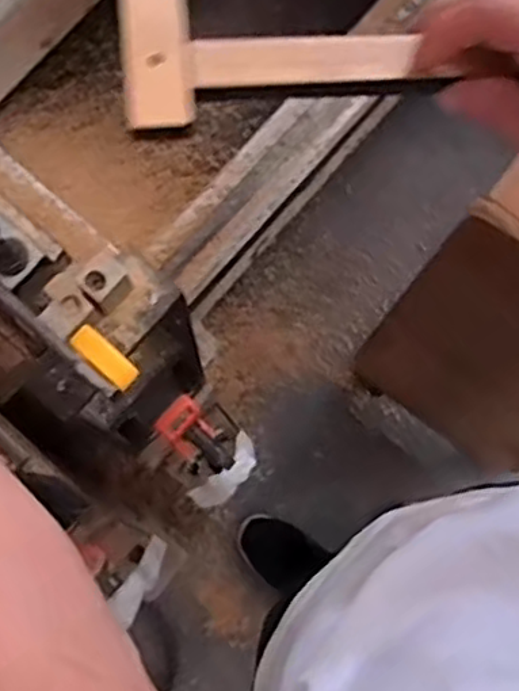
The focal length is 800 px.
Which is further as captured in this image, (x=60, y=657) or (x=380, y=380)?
(x=380, y=380)

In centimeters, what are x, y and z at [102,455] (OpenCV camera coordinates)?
(-28.5, 20.2, 143.4)

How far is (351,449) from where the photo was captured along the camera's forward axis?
1518 mm

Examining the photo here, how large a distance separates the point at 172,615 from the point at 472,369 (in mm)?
767

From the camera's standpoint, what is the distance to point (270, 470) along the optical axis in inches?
59.65

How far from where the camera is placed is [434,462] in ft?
5.080

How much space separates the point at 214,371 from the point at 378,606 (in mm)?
1096

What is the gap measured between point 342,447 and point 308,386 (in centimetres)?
13.2

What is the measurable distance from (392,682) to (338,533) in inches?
45.50

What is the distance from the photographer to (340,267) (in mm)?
1623

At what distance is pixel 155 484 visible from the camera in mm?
1495

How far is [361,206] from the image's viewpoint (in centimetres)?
165.0

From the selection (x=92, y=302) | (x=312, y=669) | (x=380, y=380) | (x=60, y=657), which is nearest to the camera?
(x=60, y=657)

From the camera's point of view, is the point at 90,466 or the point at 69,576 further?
the point at 90,466

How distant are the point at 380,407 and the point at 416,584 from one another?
3.721ft

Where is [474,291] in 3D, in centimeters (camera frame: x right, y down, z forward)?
(21.8, -5.3, 82.3)

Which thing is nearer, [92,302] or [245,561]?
[92,302]

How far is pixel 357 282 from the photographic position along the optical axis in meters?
1.617

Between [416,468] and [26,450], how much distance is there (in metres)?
0.790

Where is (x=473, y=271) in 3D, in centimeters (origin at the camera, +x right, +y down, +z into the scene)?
(20.5, -7.0, 78.0)

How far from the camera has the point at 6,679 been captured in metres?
0.360

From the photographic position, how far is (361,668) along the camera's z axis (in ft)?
1.335

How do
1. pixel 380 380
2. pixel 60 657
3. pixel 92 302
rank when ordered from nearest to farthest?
pixel 60 657 → pixel 92 302 → pixel 380 380
